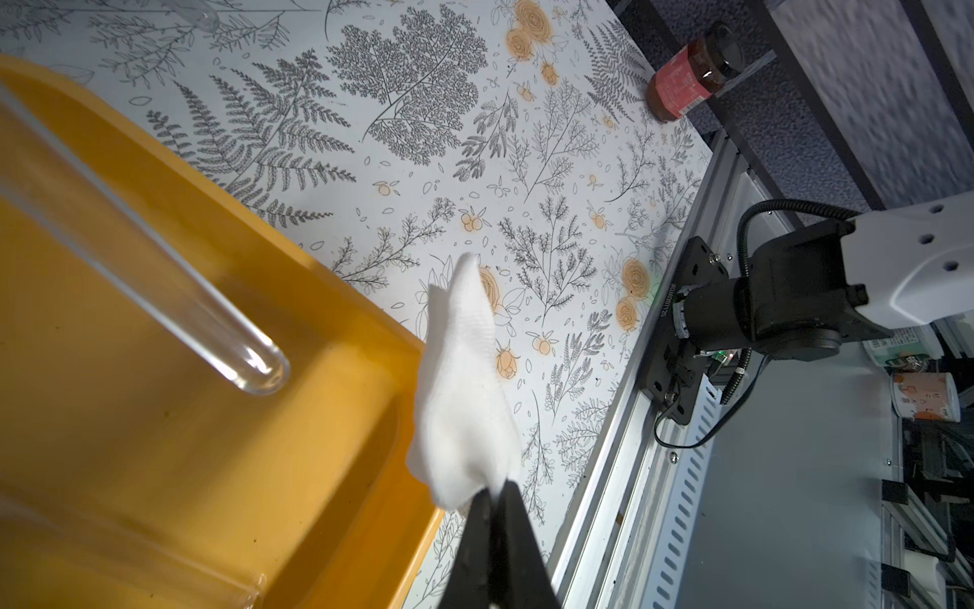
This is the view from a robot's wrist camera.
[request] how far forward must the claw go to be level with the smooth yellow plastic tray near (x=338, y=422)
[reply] 8.4 cm
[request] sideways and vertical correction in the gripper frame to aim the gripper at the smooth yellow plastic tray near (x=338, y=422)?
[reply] left 8.8 cm, down 5.8 cm
